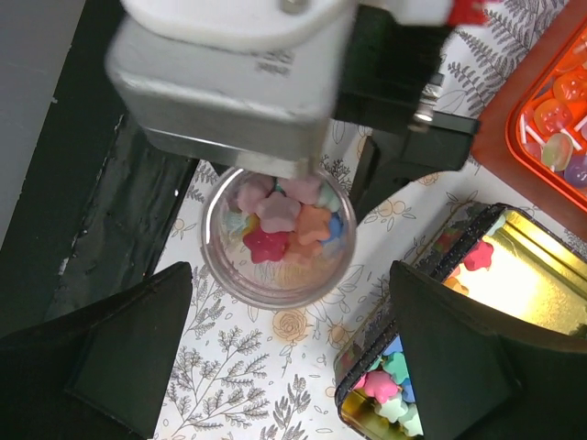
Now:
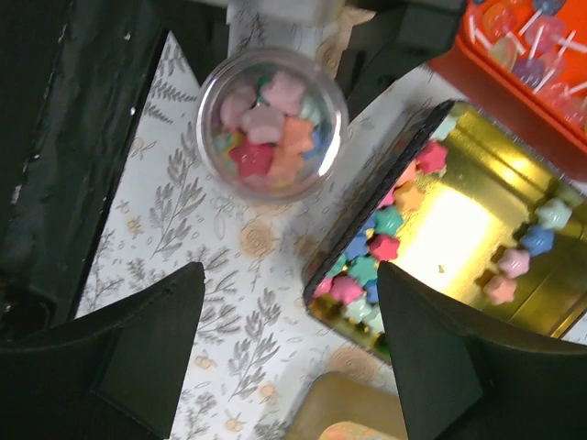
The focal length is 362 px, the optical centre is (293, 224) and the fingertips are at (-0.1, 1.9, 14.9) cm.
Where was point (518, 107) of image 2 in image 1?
[572, 208]
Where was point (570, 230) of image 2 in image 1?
out of view
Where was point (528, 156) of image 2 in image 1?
[582, 257]
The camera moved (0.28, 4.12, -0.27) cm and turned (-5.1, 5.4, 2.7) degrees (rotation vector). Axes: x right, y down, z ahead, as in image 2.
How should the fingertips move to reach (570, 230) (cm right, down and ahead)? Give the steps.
In image 1: out of view, so can't triangulate
Depth by eye ~ 27.9 cm
Right of the camera ~ 21.6 cm
Down from the camera ~ 0.5 cm
From the fingertips = (right, down, depth) - fingertips = (21.6, 0.5, 27.9) - (-0.1, 1.9, 14.9) = (21.7, -1.4, 13.0) cm
Would the fingertips close on that exact spot? no
